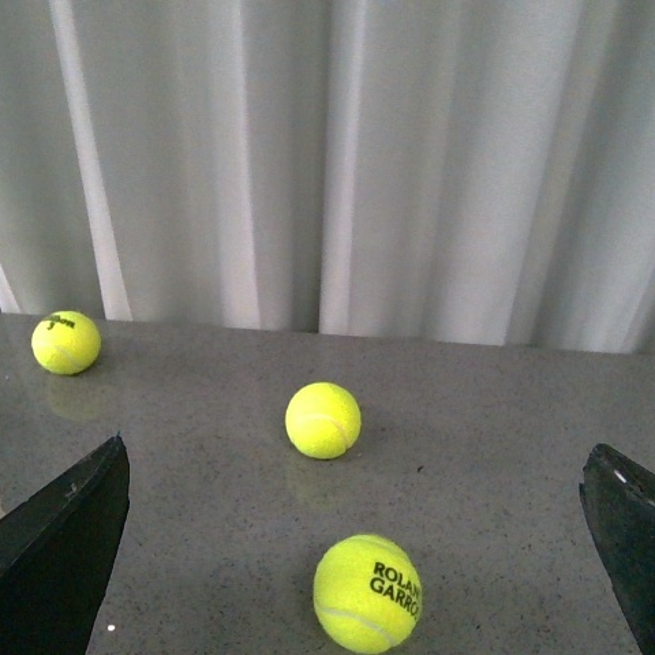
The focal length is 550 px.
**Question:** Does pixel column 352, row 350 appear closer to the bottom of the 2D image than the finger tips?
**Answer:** No

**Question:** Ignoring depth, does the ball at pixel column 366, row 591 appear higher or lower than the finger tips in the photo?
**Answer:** Lower

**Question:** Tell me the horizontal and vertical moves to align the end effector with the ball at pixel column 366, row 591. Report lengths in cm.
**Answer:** Right by 2.9 centimeters, then down by 21.8 centimeters

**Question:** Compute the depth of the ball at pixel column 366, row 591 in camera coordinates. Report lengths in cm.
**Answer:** Roughly 31.5 centimeters

